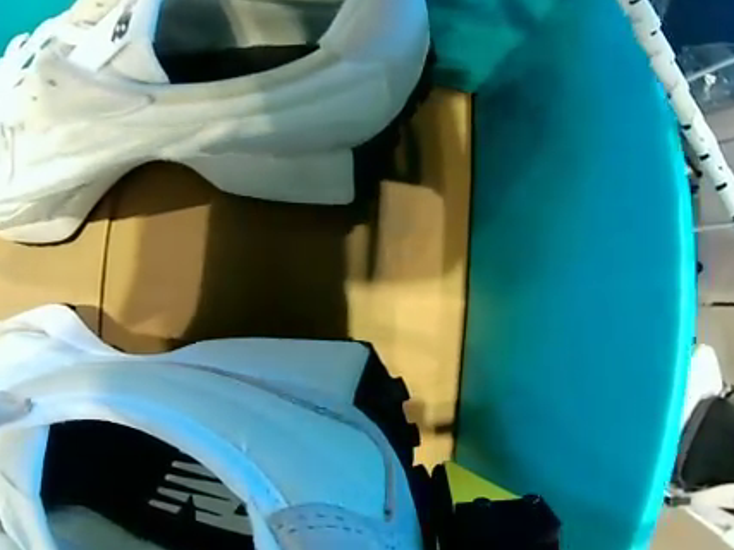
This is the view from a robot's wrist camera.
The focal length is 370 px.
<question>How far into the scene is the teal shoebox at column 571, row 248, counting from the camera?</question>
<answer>about 11.4 centimetres</answer>
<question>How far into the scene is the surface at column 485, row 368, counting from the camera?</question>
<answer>about 16.8 centimetres</answer>
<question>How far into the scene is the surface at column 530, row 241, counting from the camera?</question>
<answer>about 14.2 centimetres</answer>
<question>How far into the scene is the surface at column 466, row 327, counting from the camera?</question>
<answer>about 19.4 centimetres</answer>
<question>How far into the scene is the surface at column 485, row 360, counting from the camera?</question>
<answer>about 16.9 centimetres</answer>
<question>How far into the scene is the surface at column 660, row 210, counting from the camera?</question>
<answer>about 7.4 centimetres</answer>
